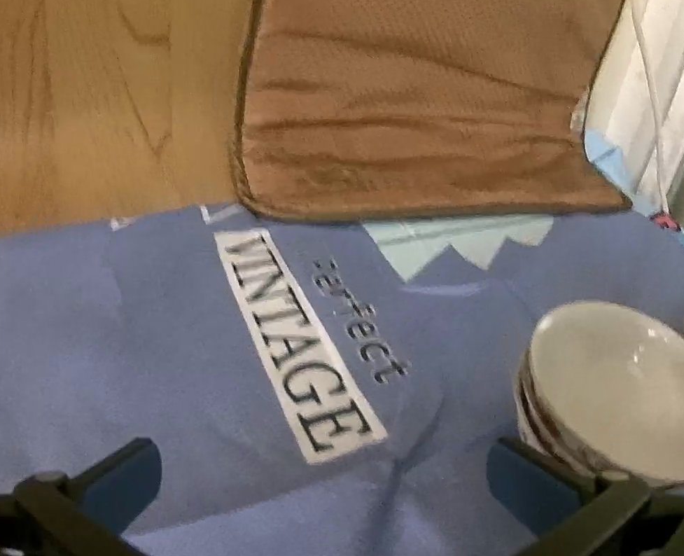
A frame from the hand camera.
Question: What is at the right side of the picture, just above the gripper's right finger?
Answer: A stack of bowls

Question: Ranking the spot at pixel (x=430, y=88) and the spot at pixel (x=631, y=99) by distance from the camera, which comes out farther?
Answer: the spot at pixel (x=631, y=99)

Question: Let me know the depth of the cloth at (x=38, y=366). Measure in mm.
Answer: about 205 millimetres

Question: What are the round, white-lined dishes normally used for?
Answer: They are normally used for holding and serving food.

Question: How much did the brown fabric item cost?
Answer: I can't tell its price from the photo.

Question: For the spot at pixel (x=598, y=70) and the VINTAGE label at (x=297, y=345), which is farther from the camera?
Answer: the spot at pixel (x=598, y=70)

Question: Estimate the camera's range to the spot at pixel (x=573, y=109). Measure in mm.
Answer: about 490 millimetres

